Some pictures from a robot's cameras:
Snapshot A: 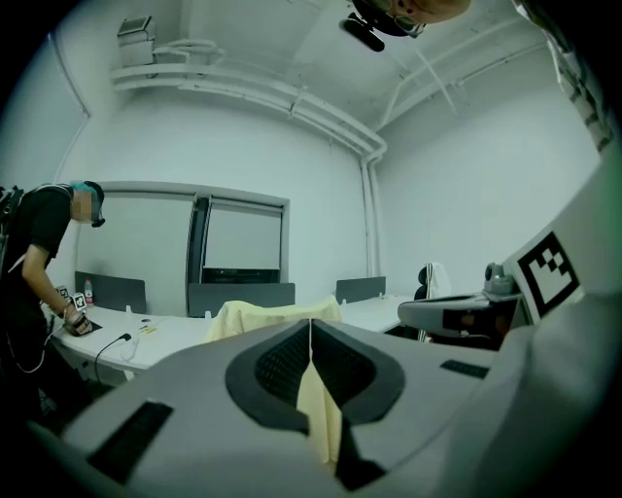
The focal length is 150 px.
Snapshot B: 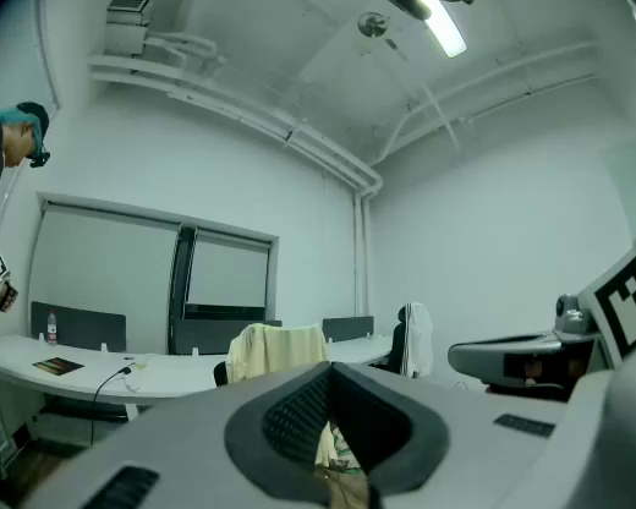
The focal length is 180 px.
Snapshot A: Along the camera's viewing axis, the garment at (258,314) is 0.3m out.
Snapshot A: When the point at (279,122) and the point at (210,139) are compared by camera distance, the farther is the point at (279,122).
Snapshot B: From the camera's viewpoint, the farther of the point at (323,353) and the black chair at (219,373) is the point at (323,353).
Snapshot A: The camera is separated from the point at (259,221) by 1.4m.
